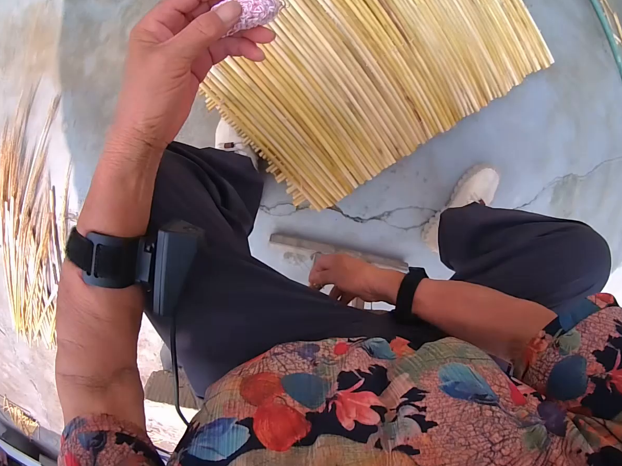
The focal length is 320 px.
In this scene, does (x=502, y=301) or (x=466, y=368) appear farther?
(x=502, y=301)

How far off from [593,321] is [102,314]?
35.0 cm

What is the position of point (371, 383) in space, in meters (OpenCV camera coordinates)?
(0.039, 0.098, 0.191)

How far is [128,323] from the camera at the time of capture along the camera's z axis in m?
0.218

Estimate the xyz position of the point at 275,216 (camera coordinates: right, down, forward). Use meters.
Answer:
(-0.078, -0.038, 0.706)

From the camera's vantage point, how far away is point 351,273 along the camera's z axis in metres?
0.417

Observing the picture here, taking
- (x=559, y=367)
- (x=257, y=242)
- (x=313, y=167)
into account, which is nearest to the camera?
(x=559, y=367)

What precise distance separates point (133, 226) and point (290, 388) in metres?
0.154

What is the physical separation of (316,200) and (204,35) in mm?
506

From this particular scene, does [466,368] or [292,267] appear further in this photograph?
[292,267]

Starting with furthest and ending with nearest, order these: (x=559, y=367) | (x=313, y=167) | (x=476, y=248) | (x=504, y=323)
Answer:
(x=313, y=167), (x=476, y=248), (x=504, y=323), (x=559, y=367)

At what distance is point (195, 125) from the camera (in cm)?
60.8

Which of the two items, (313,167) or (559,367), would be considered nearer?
(559,367)

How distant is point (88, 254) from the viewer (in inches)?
7.01

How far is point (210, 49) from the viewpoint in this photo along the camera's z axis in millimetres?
199

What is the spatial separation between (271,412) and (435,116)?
59.3 cm

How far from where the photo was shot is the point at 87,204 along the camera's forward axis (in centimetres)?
18.0

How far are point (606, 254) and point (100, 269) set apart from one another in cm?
54.2

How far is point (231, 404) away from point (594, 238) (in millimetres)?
467

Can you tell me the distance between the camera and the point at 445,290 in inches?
13.24

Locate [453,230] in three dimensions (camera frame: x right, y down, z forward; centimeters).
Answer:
(26.4, -0.7, 55.8)

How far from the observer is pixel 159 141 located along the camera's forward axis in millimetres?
195

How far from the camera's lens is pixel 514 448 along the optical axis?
106mm
